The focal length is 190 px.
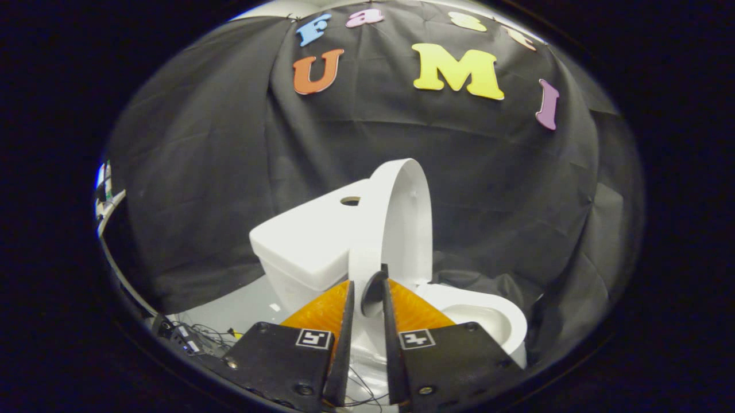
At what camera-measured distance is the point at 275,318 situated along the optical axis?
0.659 m

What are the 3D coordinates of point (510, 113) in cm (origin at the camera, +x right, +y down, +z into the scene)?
(56.1, -44.6, 48.1)

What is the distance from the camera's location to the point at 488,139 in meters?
0.589

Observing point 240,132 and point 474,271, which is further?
point 474,271

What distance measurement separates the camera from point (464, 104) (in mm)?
550

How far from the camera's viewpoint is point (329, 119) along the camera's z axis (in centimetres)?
77.1

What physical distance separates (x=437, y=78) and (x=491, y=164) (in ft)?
1.528

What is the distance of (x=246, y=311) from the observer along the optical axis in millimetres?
643

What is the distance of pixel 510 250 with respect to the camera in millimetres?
734

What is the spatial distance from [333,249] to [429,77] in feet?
2.600

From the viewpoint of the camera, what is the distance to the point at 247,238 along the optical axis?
36.02 inches

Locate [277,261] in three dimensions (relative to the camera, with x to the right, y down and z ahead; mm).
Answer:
(-95, 61, 160)

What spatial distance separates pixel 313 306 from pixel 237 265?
1.179 metres

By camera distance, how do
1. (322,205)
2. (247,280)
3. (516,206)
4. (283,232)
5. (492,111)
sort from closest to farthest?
(283,232), (322,205), (492,111), (516,206), (247,280)

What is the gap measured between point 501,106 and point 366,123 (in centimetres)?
60.0

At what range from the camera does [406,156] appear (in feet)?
2.483

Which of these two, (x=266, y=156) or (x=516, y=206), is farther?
(x=266, y=156)

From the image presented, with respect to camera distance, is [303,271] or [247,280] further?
[247,280]

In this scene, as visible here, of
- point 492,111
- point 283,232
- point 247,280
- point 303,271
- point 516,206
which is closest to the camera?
point 303,271

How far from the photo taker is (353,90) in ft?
2.170

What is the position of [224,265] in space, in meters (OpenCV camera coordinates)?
(-0.909, 0.402, 0.801)

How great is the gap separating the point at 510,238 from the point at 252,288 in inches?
56.68

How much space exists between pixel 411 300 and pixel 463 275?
0.995 metres
